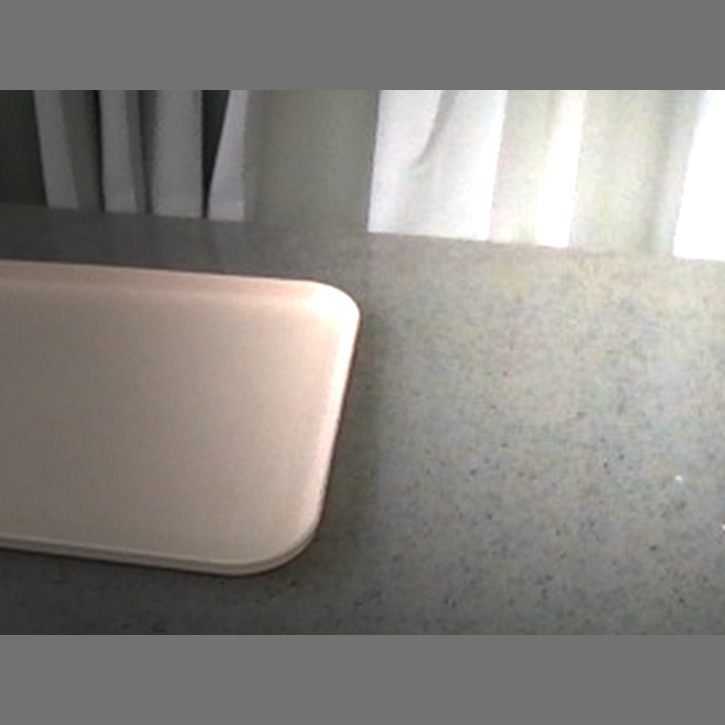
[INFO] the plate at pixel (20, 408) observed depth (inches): 20
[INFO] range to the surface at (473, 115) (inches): 24
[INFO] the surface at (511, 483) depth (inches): 19
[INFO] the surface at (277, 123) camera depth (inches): 26
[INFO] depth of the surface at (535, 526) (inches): 18
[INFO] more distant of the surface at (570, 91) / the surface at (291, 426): surface at (570, 91)
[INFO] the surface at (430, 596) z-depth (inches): 17
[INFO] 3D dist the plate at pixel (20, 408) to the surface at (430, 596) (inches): 9
